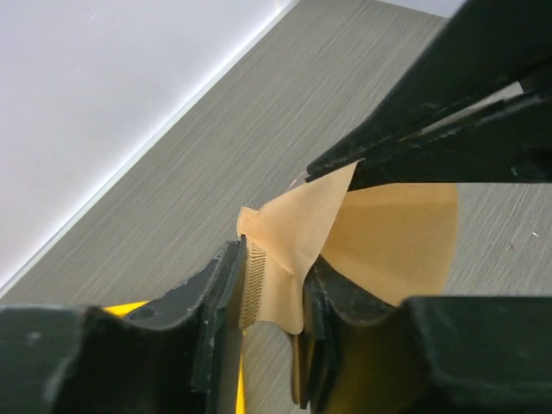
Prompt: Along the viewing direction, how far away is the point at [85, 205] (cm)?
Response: Approx. 61.3 cm.

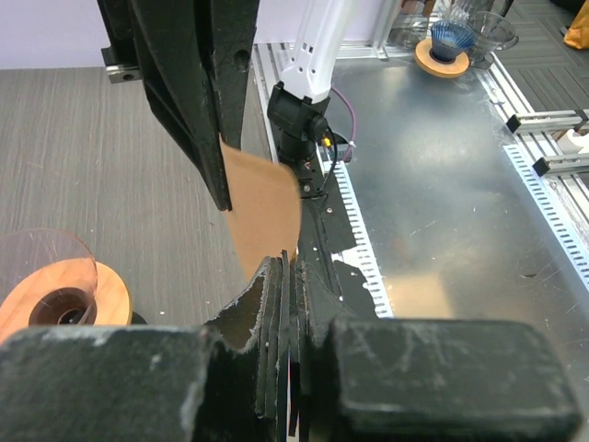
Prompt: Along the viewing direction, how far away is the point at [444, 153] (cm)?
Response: Approx. 69.3 cm.

